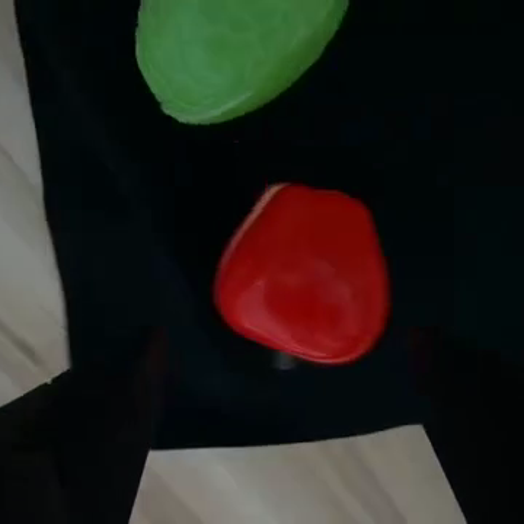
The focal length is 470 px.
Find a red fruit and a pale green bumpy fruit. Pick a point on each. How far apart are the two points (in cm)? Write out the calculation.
Red fruit: pixel (300, 277), depth ≈ 13.7 cm
Pale green bumpy fruit: pixel (223, 50), depth ≈ 10.9 cm
Offset in the image plane ≈ 5.7 cm
Depth offset = 13.7 - 10.9 = 2.8 cm
Distance = sqrt(offset in the image plane^2 + depth offset^2) = sqrt(5.7^2 + 2.8^2) = 6.4 cm
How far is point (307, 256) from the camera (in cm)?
13.8
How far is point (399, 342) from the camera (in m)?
0.19
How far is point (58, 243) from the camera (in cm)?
18.6
